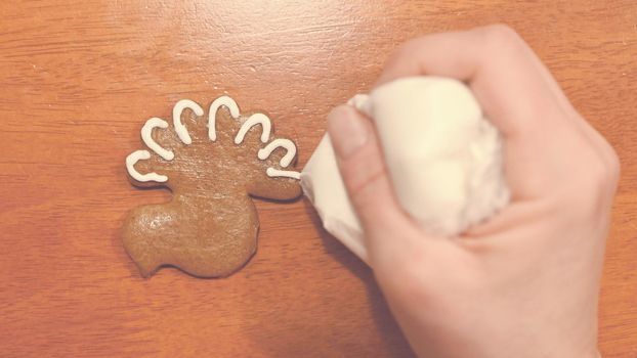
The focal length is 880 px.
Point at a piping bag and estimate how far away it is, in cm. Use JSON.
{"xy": [418, 161], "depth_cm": 33.9}
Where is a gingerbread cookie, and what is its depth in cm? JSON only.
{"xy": [207, 186], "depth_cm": 44.9}
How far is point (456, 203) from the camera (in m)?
0.340
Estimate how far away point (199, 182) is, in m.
0.450
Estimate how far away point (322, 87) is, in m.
0.461
